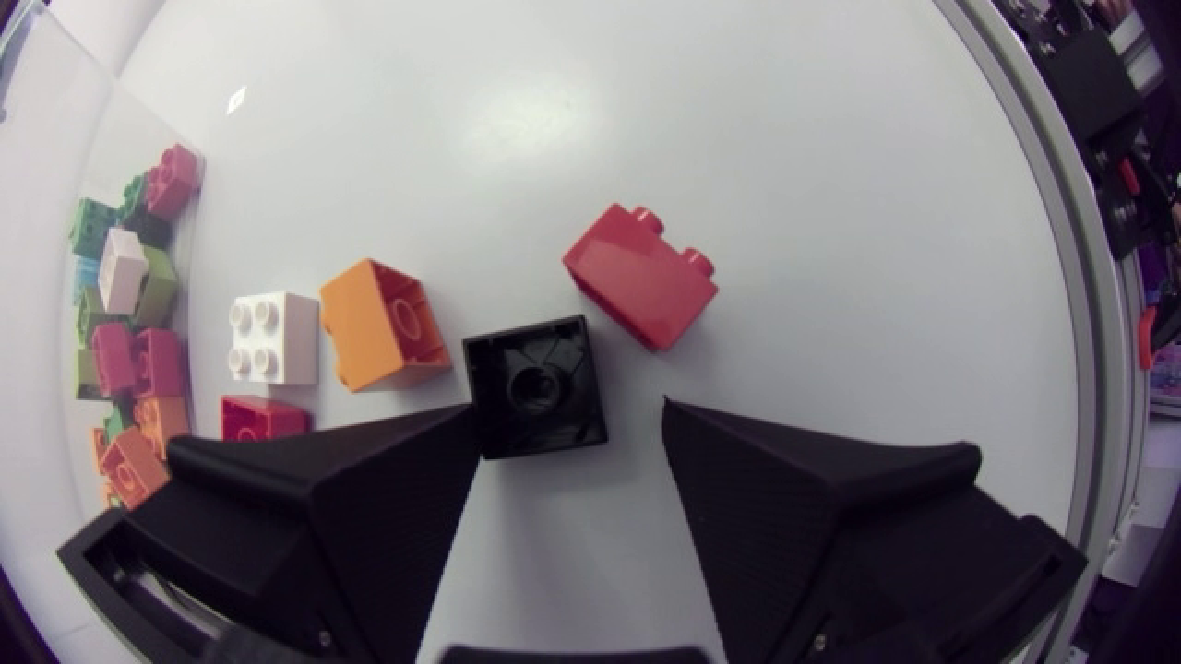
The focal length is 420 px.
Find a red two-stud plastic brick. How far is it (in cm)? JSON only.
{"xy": [643, 277], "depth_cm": 9.2}
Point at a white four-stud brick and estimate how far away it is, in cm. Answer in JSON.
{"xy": [274, 340], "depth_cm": 11.5}
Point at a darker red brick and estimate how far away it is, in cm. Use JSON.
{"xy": [264, 415], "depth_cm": 11.5}
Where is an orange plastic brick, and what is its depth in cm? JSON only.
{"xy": [381, 323], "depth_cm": 9.8}
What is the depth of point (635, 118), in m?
0.131
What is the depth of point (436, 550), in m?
0.072
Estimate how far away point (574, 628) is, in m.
0.108
